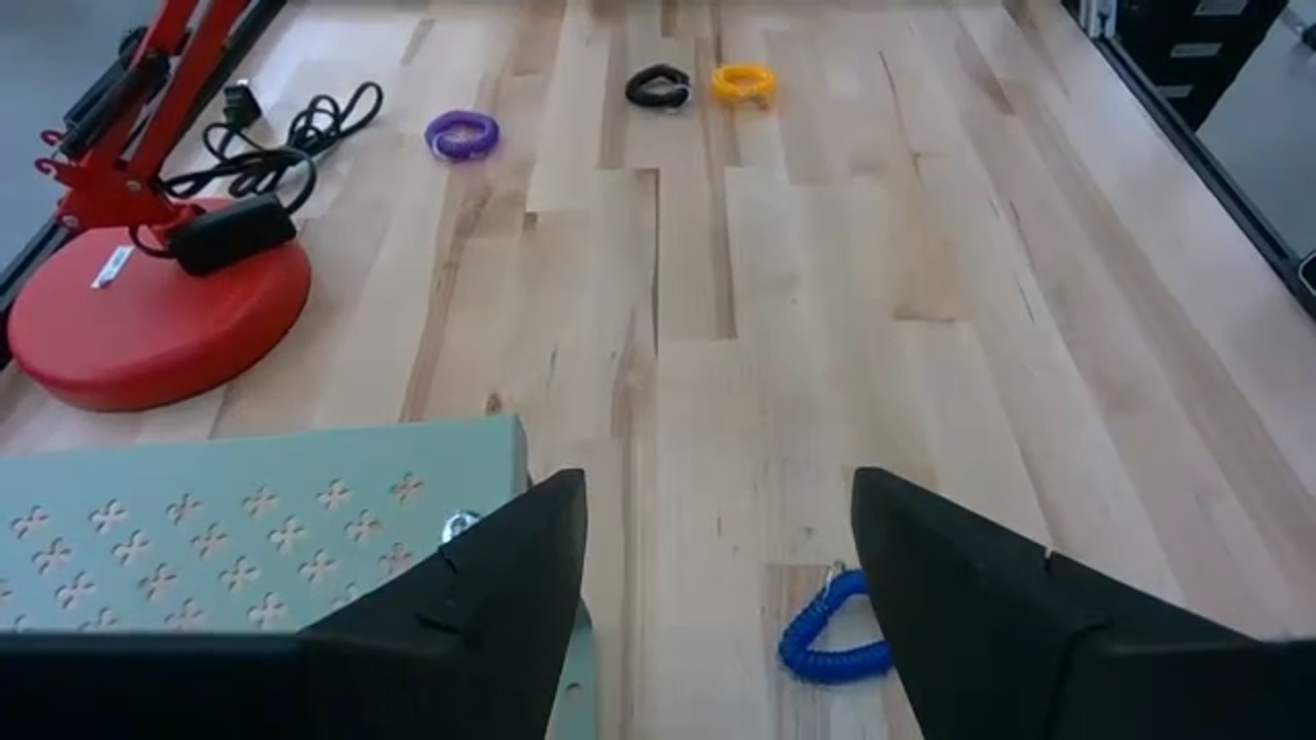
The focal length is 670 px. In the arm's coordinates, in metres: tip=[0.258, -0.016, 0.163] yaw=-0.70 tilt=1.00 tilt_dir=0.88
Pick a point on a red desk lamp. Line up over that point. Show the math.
Red desk lamp: pixel (161, 301)
Spot straight below the gripper: (703, 714)
Gap right in the image ≈ -0.285 m
Gap up in the image ≈ 0.198 m
Image right, in the arm's axes = (cos(yaw), sin(yaw)) = (cos(-0.70), sin(-0.70)) = (0.765, -0.644)
Image up, in the arm's axes = (-sin(yaw), cos(yaw)) = (0.644, 0.765)
Move = gap right × image right + gap up × image up = -0.285 × (0.765, -0.644) + 0.198 × (0.644, 0.765) = (-0.091, 0.335) m
New position = tip + move = (0.258, -0.016) + (-0.091, 0.335) = (0.167, 0.319) m
Distance to move = √((-0.091)² + 0.335²) = 0.347 m
Lined up before the move (within 0.02 m)? 0.347 ≥ 0.02, so no
